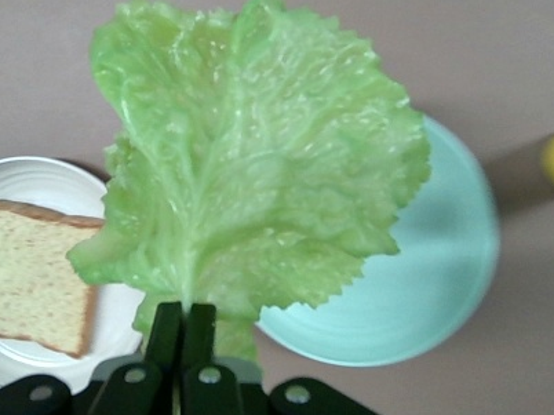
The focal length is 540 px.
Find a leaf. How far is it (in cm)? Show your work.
Position in the image: (248, 168)
Edges: (107, 153), (422, 185)
Span in pixels = √((422 − 107)² + (185 − 153)²) = 317 px
Physical span ≈ 9.7 cm
Depth = focal length × physical span ÷ span in pixels = 540 × 9.7 ÷ 317 = 16.5 cm
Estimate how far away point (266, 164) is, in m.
0.157
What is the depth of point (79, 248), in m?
0.176
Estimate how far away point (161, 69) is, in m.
0.157
